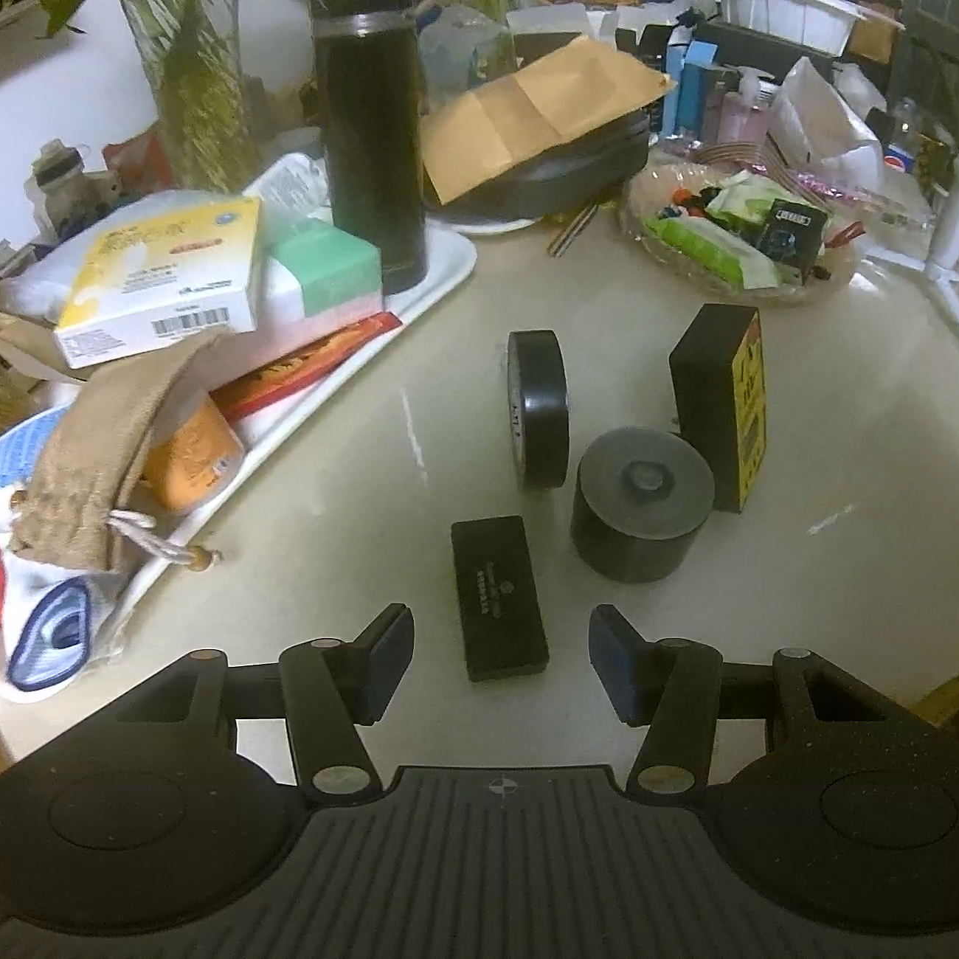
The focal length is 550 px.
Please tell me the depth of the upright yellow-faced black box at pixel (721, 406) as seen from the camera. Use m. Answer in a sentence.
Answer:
From the viewpoint of this photo, the upright yellow-faced black box at pixel (721, 406) is 0.211 m away.
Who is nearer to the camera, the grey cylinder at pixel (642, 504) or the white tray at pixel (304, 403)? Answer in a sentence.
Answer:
Between the white tray at pixel (304, 403) and the grey cylinder at pixel (642, 504), the nearer to the camera turns out to be the grey cylinder.
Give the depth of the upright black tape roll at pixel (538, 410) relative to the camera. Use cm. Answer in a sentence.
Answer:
From the lens, the upright black tape roll at pixel (538, 410) is about 21.6 cm away.
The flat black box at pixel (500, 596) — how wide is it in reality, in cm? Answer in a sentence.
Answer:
A gripper closing on the flat black box at pixel (500, 596) needs an opening of about 3.2 cm.
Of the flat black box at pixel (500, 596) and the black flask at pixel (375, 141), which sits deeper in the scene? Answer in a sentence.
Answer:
Measured from the camera, the farther of the flat black box at pixel (500, 596) and the black flask at pixel (375, 141) is the black flask.
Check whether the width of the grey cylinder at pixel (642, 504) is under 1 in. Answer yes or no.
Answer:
No.
